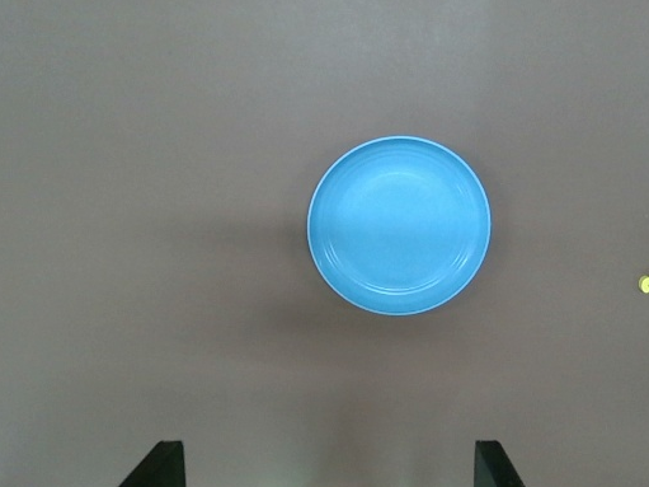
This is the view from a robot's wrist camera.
### Can the hand, opened 30 centimetres, get around the blue plate?
Yes.

### What is the depth value of the blue plate in cm?
54.5

